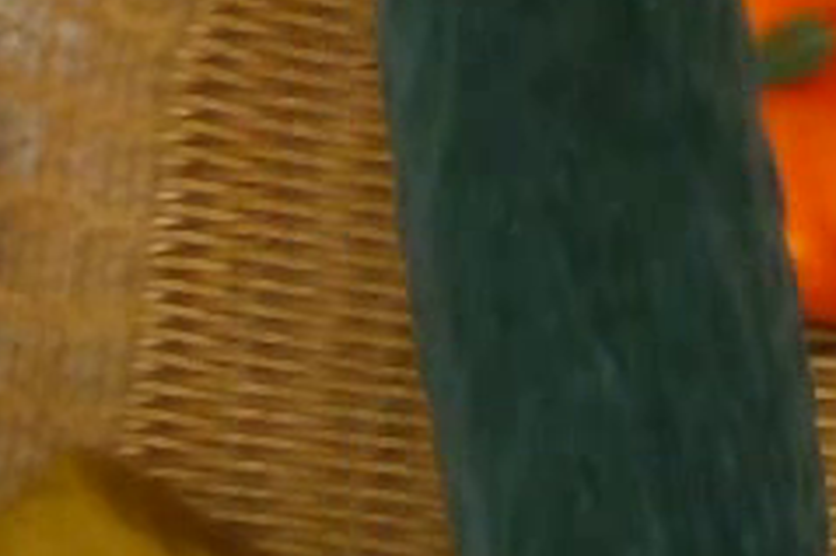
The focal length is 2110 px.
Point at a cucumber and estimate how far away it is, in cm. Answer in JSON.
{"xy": [585, 183], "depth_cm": 18.6}
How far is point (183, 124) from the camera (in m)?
0.448
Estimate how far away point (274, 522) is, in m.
0.434
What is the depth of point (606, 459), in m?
0.184
